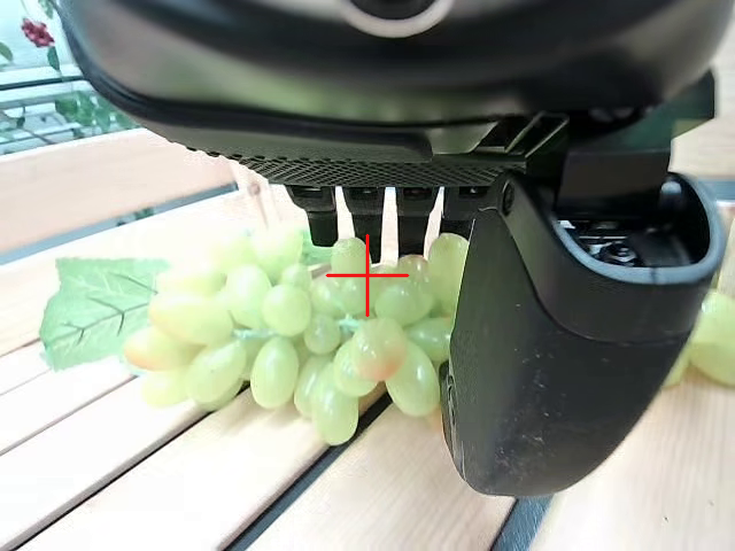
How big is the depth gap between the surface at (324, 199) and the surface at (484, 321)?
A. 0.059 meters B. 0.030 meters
A.
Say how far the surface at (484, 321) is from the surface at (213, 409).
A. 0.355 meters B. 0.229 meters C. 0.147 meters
C.
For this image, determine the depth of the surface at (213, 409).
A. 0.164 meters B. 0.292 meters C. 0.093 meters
A.
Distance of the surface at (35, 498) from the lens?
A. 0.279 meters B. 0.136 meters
B.
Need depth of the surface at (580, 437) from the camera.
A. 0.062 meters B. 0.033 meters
A.
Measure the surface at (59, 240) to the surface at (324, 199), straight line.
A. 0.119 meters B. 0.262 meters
B.
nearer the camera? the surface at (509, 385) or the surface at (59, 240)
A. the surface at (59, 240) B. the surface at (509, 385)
B.
